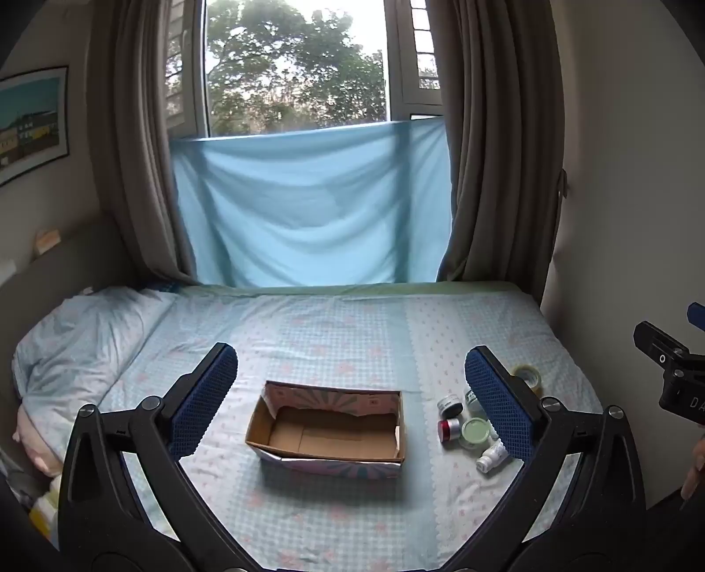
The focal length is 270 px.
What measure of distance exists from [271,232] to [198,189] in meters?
0.434

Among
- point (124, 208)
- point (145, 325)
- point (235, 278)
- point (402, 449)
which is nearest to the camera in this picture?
point (402, 449)

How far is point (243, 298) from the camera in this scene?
102.4 centimetres

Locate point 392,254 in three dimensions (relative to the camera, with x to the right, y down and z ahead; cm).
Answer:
(18.4, -7.2, 124.8)

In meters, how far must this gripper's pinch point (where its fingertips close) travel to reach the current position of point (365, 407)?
0.521

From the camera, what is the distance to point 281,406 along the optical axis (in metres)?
0.610

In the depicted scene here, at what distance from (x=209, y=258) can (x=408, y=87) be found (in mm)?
1263

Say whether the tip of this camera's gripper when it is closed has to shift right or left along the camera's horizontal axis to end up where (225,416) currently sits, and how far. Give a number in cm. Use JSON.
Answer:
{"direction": "left", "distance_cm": 33.0}

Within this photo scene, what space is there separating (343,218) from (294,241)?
0.809ft

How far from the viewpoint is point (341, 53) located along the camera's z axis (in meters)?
0.865

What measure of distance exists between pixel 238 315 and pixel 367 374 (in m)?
0.532

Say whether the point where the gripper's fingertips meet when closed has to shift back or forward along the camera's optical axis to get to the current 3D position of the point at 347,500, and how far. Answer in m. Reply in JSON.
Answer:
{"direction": "forward", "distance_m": 0.271}

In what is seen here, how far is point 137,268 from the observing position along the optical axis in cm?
104.2

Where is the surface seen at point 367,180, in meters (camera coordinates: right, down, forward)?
(0.063, -0.370, 1.080)

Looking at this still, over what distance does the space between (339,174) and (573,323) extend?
111.9cm

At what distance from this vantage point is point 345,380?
68.9 centimetres

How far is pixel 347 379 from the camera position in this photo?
27.20 inches

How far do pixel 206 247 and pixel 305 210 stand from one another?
1.944 feet

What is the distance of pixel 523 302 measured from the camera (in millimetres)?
885

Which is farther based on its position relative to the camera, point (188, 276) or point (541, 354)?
point (188, 276)

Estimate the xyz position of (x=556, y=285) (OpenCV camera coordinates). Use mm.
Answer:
(849, 65, 903)

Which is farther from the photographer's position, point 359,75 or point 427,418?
point 359,75

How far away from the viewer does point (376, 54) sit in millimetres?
861

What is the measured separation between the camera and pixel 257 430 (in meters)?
0.488

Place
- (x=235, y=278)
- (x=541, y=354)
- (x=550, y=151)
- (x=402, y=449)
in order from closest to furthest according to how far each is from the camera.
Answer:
1. (x=402, y=449)
2. (x=541, y=354)
3. (x=550, y=151)
4. (x=235, y=278)

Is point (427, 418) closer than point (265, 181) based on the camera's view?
Yes

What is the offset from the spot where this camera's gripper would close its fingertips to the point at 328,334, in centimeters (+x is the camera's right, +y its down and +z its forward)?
(-7.4, 17.0, 71.8)
